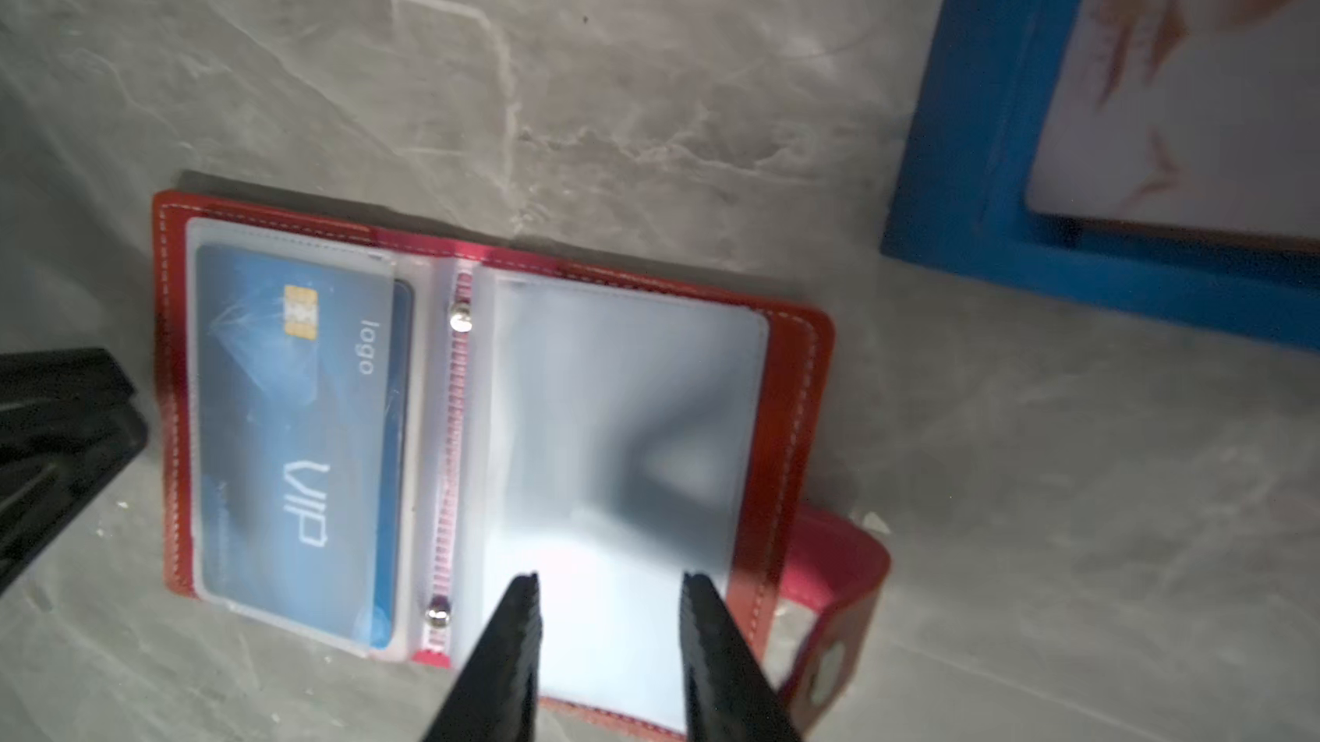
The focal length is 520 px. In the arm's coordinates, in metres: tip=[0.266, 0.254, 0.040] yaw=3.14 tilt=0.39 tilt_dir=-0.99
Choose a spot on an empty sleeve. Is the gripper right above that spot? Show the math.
Empty sleeve: at (632, 401)
Going straight down, the gripper lands at: (624, 522)
Error right in the image ≈ 0.002 m
Error up in the image ≈ 0.027 m
Image right, in the arm's axes = (cos(yaw), sin(yaw)) = (cos(3.14), sin(3.14)) = (-1.000, 0.002)
Image up, in the arm's axes = (-sin(yaw), cos(yaw)) = (-0.002, -1.000)
Move = error right * image right + error up * image up = 0.002 * (-1.000, 0.002) + 0.027 * (-0.002, -1.000) = (-0.002, -0.027) m
New position = tip + move = (0.266, 0.254) + (-0.002, -0.027) = (0.264, 0.227) m
Distance to move = sqrt((-0.002)^2 + (-0.027)^2) = 0.027 m
Lined up (within 0.02 m)? 0.027 >= 0.02, so no
